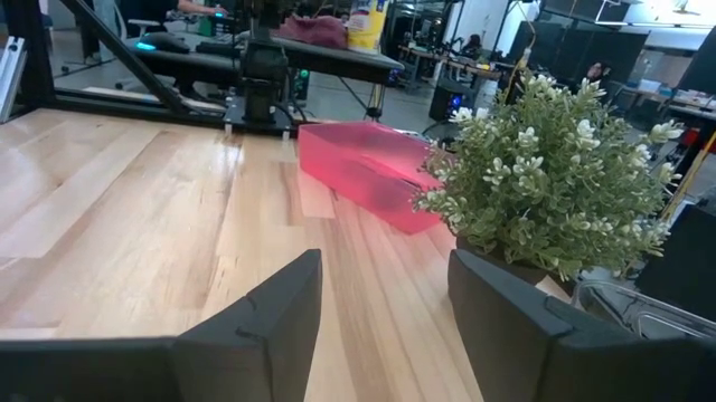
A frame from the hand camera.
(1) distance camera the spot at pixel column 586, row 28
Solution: about 4044 mm
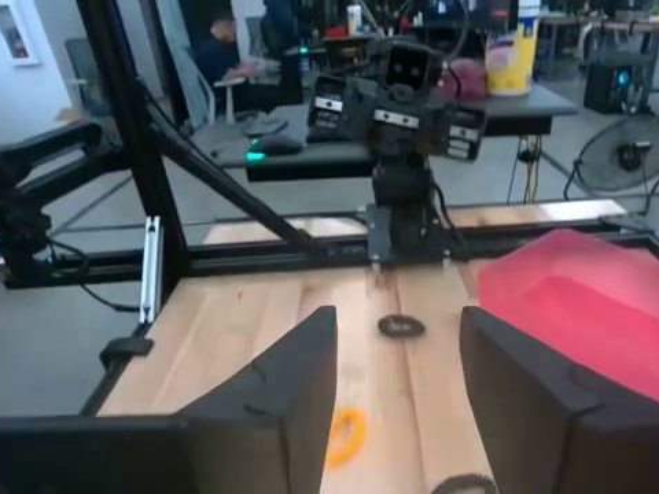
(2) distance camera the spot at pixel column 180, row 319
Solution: about 623 mm
